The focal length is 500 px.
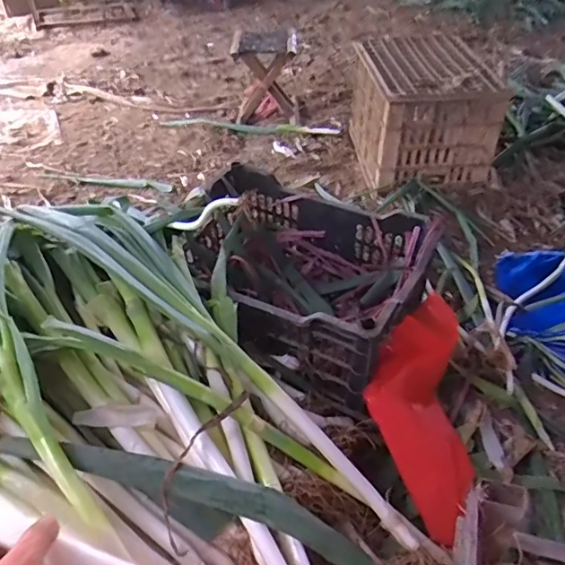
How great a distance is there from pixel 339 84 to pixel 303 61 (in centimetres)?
19.4

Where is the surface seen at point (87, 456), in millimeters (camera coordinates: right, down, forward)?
(-209, 186, 536)

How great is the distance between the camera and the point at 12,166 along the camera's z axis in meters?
1.639

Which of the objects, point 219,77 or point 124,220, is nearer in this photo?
point 124,220

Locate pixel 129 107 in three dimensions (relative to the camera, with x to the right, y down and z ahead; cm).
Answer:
(-61.2, -70.2, 200.3)

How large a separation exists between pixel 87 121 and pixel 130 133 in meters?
0.233

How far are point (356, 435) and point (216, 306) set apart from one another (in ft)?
0.948

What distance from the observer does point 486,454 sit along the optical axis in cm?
81.5

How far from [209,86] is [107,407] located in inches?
74.59

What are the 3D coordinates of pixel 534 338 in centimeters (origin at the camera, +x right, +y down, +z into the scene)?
(48.8, 10.9, 97.1)

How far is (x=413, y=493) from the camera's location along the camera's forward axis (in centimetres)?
71.5

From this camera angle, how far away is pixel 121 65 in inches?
92.12

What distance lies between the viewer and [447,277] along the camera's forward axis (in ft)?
3.786

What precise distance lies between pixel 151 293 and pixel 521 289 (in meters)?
0.897

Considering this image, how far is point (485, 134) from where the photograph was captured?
53.90 inches

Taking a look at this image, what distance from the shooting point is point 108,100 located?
2081 millimetres

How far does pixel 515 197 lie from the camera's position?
140.1cm

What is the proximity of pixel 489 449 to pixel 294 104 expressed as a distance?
1.556 meters

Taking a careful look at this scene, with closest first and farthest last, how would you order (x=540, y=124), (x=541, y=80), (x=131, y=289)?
(x=131, y=289) < (x=540, y=124) < (x=541, y=80)

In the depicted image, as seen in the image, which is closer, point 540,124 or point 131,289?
point 131,289

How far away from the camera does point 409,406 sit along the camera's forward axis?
0.789 m

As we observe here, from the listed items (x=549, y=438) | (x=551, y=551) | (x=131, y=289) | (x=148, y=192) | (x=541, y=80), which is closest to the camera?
(x=551, y=551)
